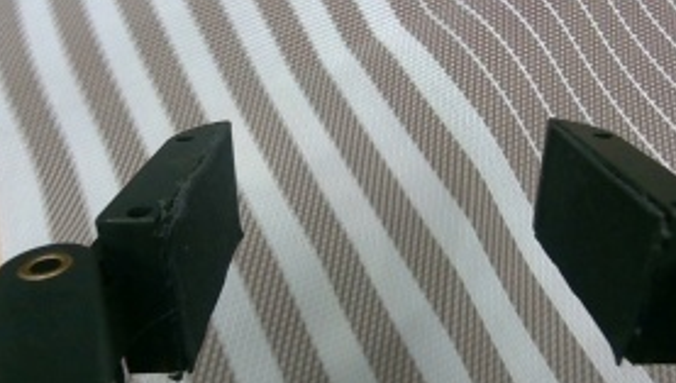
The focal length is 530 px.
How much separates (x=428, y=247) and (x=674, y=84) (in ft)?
0.385

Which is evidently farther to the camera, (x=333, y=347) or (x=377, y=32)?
(x=377, y=32)

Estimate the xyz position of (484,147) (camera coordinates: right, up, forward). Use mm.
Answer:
(51, 15, 182)

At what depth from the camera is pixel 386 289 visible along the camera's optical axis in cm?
16.1

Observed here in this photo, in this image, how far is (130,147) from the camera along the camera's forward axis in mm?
185

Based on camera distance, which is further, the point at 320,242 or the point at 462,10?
the point at 462,10

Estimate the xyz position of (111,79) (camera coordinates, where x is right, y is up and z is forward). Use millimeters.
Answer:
(-83, 41, 198)

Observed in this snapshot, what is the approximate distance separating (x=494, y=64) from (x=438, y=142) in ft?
0.139

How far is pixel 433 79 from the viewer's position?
0.195m

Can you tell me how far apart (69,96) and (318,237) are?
10.6 cm

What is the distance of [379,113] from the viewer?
189 millimetres

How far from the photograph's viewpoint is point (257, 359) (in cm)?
15.3

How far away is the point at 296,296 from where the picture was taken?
161mm

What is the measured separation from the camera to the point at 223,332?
157 millimetres

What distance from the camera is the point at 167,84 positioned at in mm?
196

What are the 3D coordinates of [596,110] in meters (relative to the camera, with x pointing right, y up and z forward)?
(0.094, 0.029, 0.188)

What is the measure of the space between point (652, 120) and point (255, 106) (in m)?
0.144

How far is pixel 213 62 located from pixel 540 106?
0.122 meters

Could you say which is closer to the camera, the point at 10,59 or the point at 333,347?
the point at 333,347

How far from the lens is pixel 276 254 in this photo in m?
0.167

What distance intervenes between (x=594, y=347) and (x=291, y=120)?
121 millimetres
